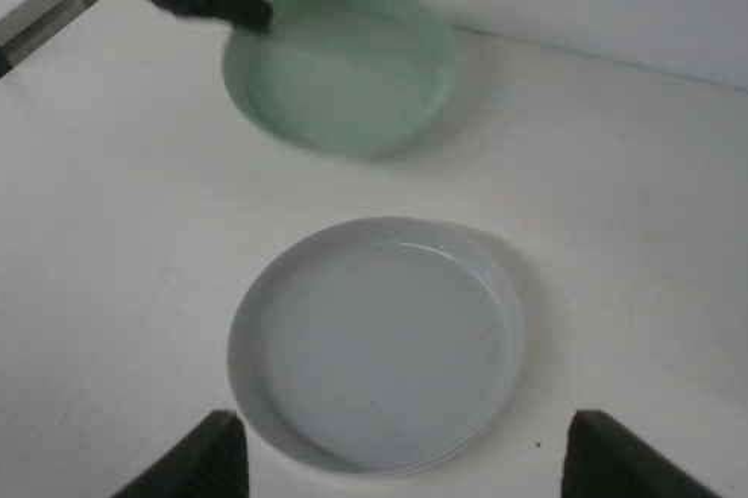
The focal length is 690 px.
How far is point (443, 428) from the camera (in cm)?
40.9
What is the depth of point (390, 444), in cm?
40.8
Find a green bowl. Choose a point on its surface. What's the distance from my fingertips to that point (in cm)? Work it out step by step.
Where the fingertips would meet: at (408, 454), depth ≈ 11.9 cm
Green bowl: at (337, 81), depth ≈ 57.3 cm
Ahead = object depth - fingertip depth = 57.3 - 11.9 = 45.4 cm
Right of the fingertips ≈ -3.4 cm
Down from the fingertips ≈ -19.0 cm
Straight-line distance = sqrt(ahead^2 + right^2 + down^2) = sqrt(45.4^2 + (-3.4)^2 + (-19.0)^2) = 49.3 cm
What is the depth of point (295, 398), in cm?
43.5
